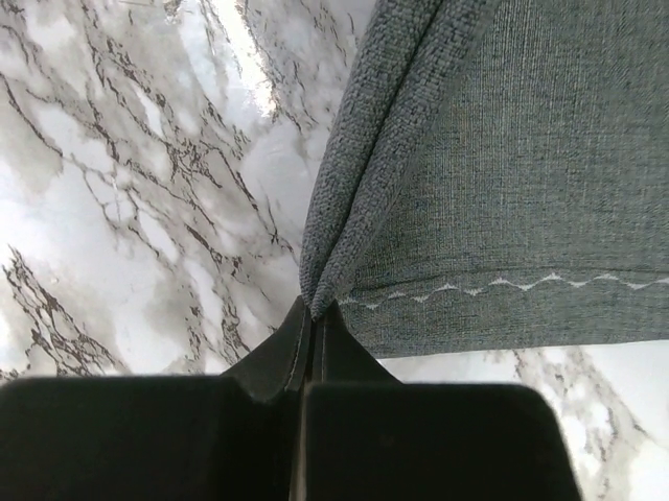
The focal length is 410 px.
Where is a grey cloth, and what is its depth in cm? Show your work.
Location: (524, 237)
Edges: (485, 33), (485, 348)
Size in pixels = 348 - 33 = 315 px
True size ≈ 12.4 cm
Distance = focal length · true size / size in pixels = 410 · 12.4 / 315 = 16.1 cm
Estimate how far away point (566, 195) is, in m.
0.162
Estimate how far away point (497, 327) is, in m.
0.172
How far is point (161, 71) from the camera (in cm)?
15.4
